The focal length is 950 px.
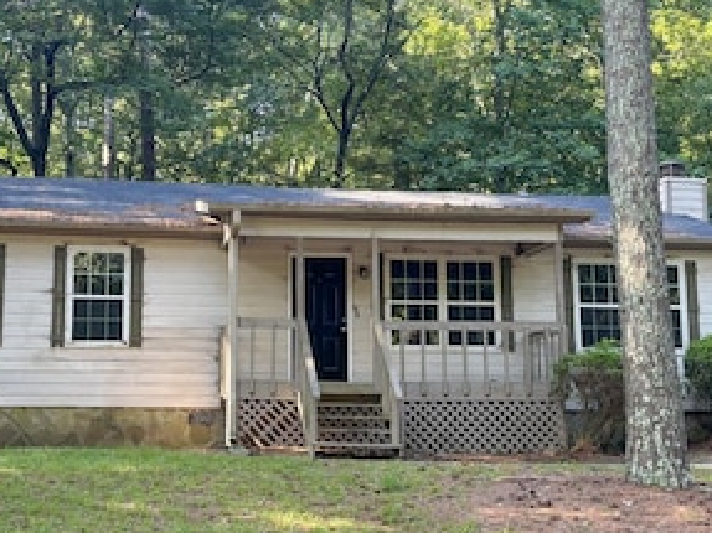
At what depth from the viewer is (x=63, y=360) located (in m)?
11.9

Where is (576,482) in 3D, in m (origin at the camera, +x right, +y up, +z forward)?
(1.84, -1.81, 8.13)

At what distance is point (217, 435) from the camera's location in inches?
481

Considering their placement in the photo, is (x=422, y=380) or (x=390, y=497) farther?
(x=422, y=380)

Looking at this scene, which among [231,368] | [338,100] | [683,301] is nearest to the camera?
[231,368]

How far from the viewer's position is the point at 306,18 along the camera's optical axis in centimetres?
2313

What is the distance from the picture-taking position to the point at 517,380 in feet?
41.1

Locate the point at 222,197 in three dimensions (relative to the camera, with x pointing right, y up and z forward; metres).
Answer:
(-1.96, 1.00, 13.74)

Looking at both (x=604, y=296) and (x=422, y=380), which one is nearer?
(x=422, y=380)

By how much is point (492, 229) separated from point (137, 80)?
11824 mm

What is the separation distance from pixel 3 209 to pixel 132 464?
185 inches

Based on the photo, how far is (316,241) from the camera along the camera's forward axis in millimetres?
12936

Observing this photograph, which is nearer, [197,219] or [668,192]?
[197,219]

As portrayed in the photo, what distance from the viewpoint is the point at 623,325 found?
329 inches

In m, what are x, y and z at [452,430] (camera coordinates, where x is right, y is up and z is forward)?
(1.15, -1.99, 11.65)

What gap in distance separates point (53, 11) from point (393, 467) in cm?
1538

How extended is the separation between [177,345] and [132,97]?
1196 centimetres

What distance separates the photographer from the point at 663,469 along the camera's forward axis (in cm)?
795

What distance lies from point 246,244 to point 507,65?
11715 mm

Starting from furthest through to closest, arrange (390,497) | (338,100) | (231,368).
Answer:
1. (338,100)
2. (231,368)
3. (390,497)

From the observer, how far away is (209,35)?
2216cm

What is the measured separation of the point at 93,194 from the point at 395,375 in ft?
17.2

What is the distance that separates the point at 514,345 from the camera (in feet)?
42.4
